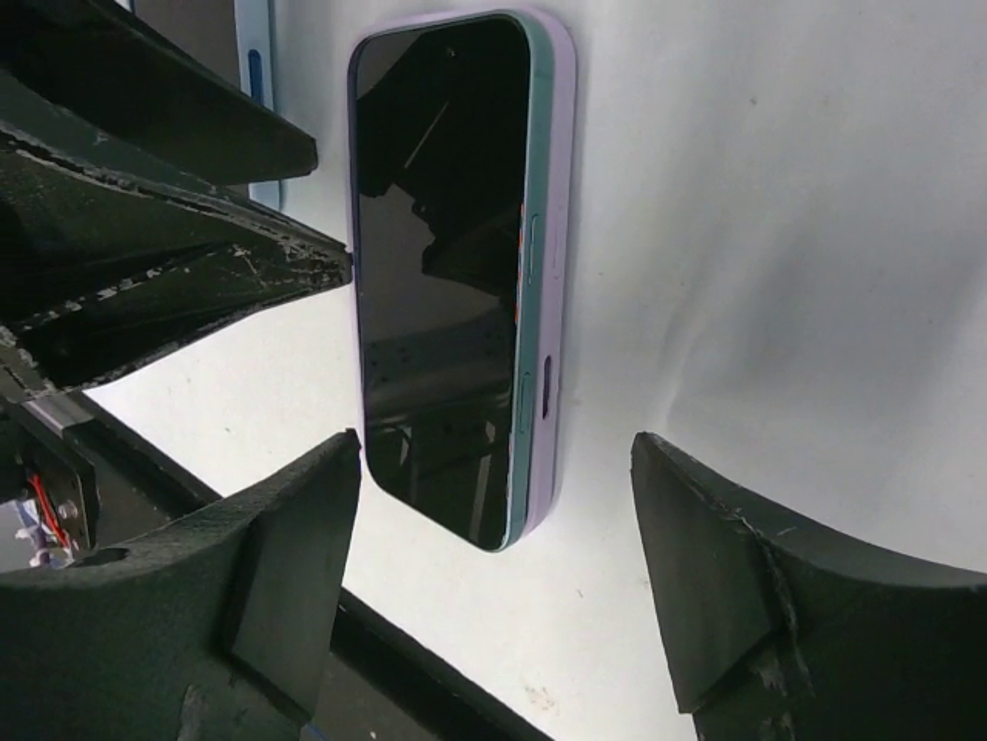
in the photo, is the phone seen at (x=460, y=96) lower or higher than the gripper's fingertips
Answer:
Higher.
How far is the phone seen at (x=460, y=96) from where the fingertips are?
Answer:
8.7 cm.
